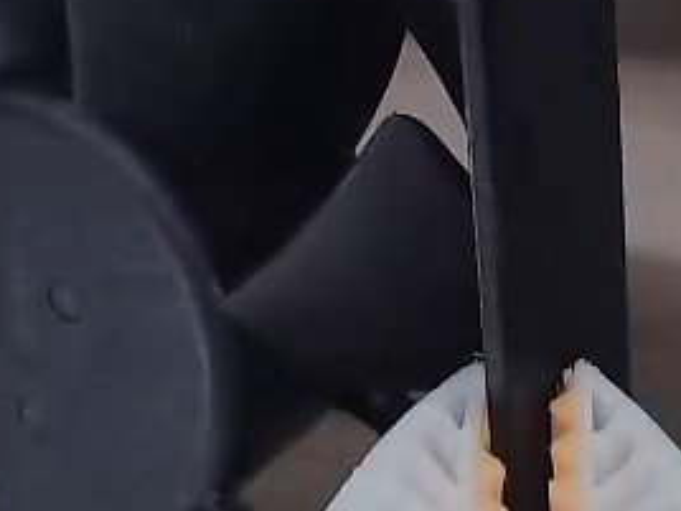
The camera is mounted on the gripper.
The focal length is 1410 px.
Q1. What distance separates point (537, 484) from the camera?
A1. It's 13.6 cm away.

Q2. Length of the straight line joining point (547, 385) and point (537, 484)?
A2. The distance is about 1.0 cm.

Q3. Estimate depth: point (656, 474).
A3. About 12.6 cm from the camera.

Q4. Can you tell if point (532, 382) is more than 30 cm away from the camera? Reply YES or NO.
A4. NO

